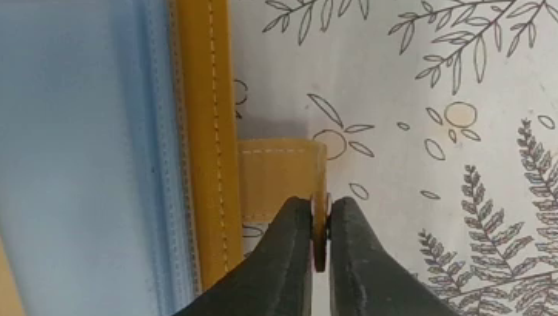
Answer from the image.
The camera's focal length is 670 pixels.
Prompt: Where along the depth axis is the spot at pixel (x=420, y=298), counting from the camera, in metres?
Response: 0.088 metres

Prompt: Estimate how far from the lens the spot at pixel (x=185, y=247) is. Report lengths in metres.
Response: 0.164 metres

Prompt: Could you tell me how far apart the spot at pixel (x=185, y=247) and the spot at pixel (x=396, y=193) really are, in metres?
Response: 0.055 metres

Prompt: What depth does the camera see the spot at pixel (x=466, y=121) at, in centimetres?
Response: 16.5 centimetres

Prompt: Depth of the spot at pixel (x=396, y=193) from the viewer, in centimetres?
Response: 17.1 centimetres

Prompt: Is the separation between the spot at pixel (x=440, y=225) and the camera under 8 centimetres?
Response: no

